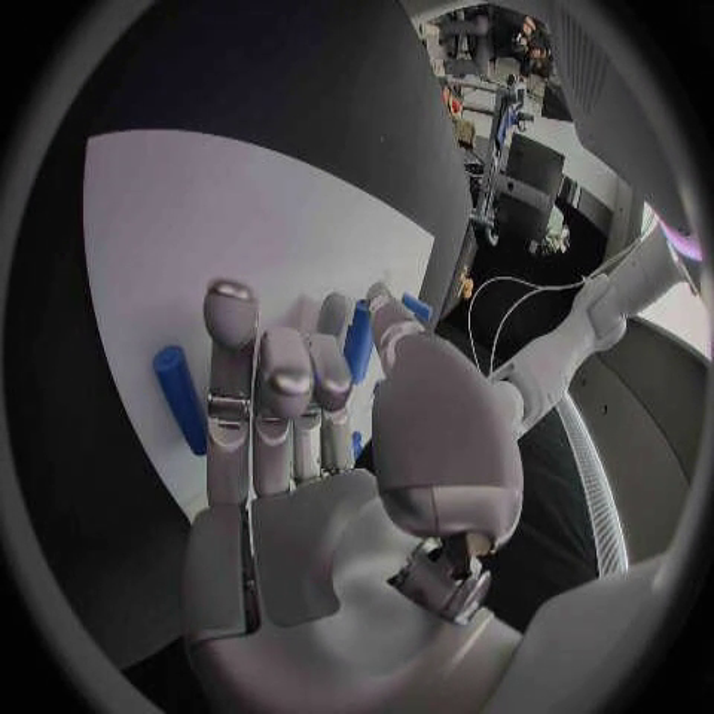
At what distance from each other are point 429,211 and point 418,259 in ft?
0.19

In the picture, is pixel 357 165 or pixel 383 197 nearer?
pixel 357 165

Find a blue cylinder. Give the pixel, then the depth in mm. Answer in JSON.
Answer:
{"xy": [182, 399], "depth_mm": 68}

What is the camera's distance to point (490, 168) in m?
0.72

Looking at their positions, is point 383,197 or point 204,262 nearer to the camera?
point 204,262

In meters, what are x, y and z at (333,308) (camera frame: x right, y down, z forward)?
(-0.014, -0.030, 0.156)

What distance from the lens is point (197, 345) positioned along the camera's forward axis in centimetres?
8.1

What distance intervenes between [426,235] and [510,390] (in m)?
0.25

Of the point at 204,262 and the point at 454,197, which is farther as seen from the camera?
the point at 454,197

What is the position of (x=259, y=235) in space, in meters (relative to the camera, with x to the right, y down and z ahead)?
(-0.046, -0.048, 0.087)

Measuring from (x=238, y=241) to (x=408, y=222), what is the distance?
186mm

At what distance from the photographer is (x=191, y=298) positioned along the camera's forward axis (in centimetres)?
7.1

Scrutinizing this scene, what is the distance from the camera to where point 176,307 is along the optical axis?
0.07 m

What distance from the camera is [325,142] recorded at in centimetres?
9.1

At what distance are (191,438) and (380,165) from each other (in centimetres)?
19.8

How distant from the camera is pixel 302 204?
9.8 cm

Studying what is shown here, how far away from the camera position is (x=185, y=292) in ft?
0.22

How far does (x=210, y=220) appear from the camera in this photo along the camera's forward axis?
0.07m
